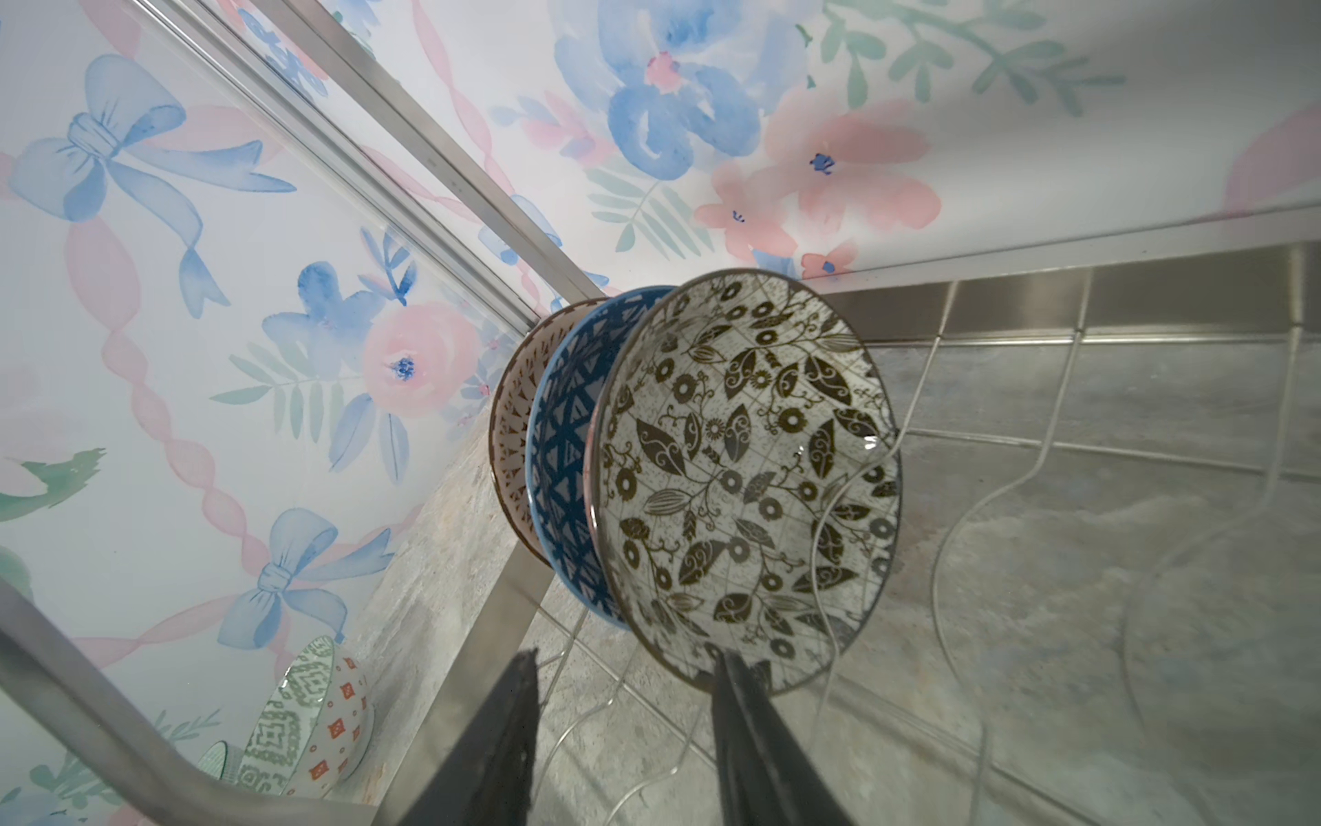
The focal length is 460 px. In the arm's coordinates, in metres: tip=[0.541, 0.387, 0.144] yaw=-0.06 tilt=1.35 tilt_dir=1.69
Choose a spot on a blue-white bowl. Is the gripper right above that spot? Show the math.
Blue-white bowl: at (585, 356)
Going straight down, the gripper lands at: (840, 782)
Offset right in the image ≈ -0.002 m
Offset up in the image ≈ 0.090 m
Image right, in the arm's axes = (cos(yaw), sin(yaw)) = (cos(-0.06), sin(-0.06)) = (0.998, -0.060)
Image up, in the arm's axes = (-sin(yaw), cos(yaw)) = (0.060, 0.998)
Move = offset right · image right + offset up · image up = -0.002 · (0.998, -0.060) + 0.090 · (0.060, 0.998) = (0.003, 0.090) m
Target = tip + move = (0.541, 0.387) + (0.003, 0.090) = (0.544, 0.477) m
Length of the move = √(0.003² + 0.090²) = 0.090 m
Lined up (within 0.02 m)? 0.090 ≥ 0.02, so no
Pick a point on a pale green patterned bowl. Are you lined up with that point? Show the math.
Pale green patterned bowl: at (309, 738)
Going straight down, the gripper lands at: (840, 782)
Offset right in the image ≈ -0.322 m
Offset up in the image ≈ 0.055 m
Image right, in the arm's axes = (cos(yaw), sin(yaw)) = (cos(-0.06), sin(-0.06)) = (0.998, -0.060)
Image up, in the arm's axes = (-sin(yaw), cos(yaw)) = (0.060, 0.998)
Move = offset right · image right + offset up · image up = -0.322 · (0.998, -0.060) + 0.055 · (0.060, 0.998) = (-0.318, 0.074) m
Target = tip + move = (0.541, 0.387) + (-0.318, 0.074) = (0.223, 0.461) m
Length of the move = √((-0.318)² + 0.074²) = 0.326 m
Lined up (within 0.02 m)? 0.326 ≥ 0.02, so no
